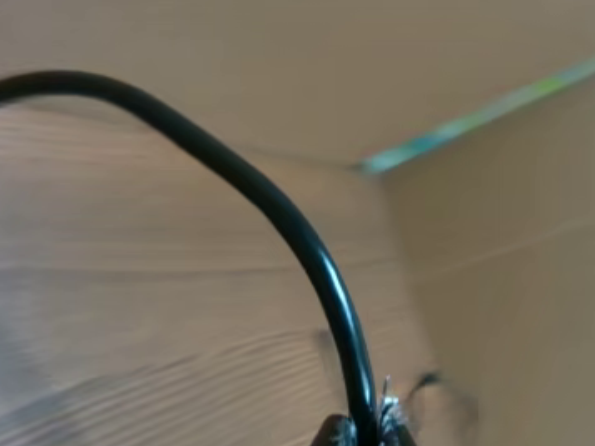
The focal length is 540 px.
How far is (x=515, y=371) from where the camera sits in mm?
840

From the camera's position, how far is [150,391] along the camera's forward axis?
51.5cm

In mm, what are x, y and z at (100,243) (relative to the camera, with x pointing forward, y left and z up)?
(538, 182, -21)

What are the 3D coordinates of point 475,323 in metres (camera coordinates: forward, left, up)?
(0.886, -0.304, -0.172)

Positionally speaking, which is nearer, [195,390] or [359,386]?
[359,386]

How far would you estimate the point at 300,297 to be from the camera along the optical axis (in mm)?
729

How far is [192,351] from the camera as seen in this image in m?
0.57

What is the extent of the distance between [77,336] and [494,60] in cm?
58.5

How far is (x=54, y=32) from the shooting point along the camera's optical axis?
0.46 metres

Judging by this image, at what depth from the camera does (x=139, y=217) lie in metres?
0.58

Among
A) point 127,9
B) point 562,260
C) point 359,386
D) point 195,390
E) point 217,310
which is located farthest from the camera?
point 562,260

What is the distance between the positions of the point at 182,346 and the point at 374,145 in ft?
1.55

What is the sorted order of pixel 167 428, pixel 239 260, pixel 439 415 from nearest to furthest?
pixel 167 428, pixel 239 260, pixel 439 415

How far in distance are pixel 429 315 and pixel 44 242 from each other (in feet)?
2.13

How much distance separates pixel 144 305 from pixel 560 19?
1.897 ft

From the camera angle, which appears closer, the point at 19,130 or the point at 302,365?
the point at 19,130

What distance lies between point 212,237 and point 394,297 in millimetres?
391

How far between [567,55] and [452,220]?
31.9 centimetres

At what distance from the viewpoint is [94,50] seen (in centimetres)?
48.8

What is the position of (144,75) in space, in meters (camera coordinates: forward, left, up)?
(0.541, 0.141, 0.138)

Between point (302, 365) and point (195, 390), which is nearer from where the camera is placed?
point (195, 390)

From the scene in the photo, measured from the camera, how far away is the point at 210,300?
61.0cm

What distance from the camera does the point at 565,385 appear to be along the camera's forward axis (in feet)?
2.59
